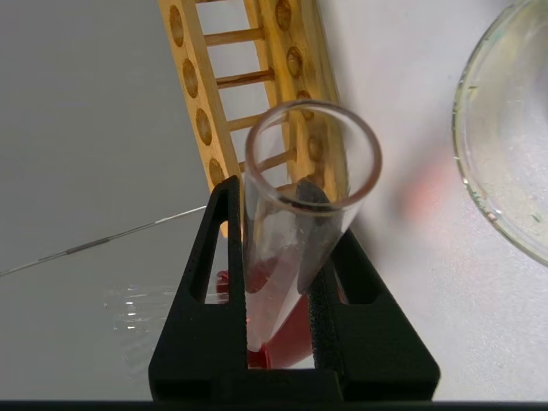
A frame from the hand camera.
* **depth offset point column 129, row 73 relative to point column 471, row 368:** 0.168 m.
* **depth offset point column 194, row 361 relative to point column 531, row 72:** -0.079 m.
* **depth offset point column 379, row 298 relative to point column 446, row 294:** -0.131 m.
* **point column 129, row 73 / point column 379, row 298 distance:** 0.387 m.
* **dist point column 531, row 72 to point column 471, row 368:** 0.157 m.
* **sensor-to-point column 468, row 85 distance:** 0.130 m.
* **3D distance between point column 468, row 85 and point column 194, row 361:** 0.123 m.
